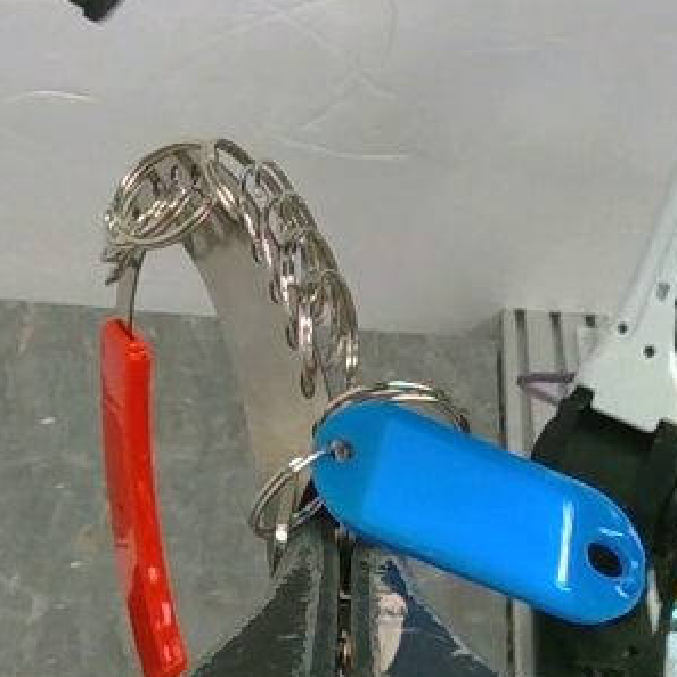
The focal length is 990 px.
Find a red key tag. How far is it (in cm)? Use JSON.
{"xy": [126, 352], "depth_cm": 20.1}
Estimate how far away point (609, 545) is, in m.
0.132
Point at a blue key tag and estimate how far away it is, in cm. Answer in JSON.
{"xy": [441, 495], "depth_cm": 12.5}
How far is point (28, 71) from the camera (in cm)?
74.3
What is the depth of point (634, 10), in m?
0.680
